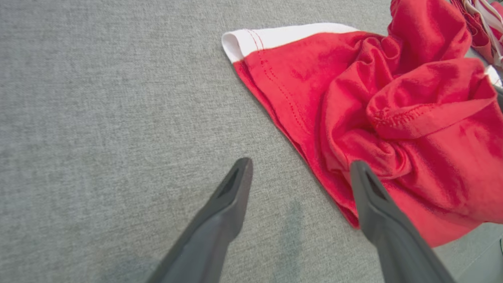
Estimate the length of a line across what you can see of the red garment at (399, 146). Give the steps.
Actual span ≈ 18.2 cm
Edge pixels: (339, 24), (447, 241)
Apparent span = √((447 - 339)² + (241 - 24)²) = 242 px
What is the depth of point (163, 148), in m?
0.123
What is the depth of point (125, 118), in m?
0.119
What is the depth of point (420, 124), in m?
0.136
